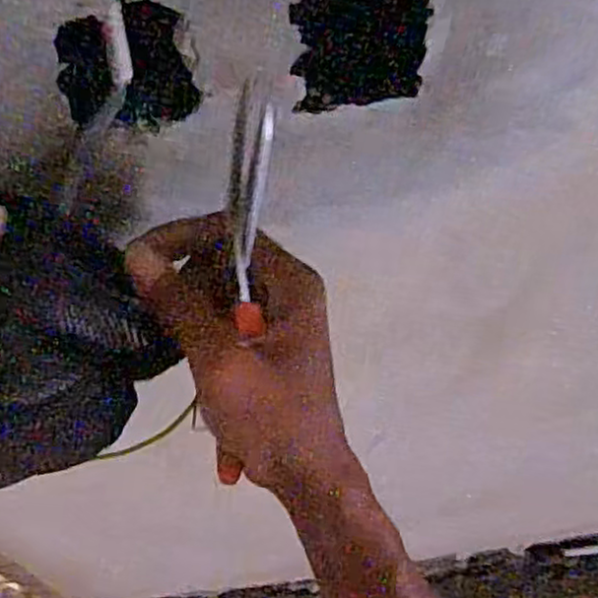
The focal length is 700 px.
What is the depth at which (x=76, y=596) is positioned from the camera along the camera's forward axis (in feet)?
4.31

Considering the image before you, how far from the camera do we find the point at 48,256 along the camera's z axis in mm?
325

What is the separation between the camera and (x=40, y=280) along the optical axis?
0.32 meters

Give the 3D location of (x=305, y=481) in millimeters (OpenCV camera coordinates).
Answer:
(3, 86, 320)

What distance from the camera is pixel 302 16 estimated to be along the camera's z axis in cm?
30.0

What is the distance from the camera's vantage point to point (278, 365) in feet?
1.04

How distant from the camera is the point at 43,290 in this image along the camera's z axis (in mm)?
325

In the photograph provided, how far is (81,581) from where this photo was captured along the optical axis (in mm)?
1318

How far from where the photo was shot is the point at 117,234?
1.115ft

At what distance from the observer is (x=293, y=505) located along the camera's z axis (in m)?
0.32
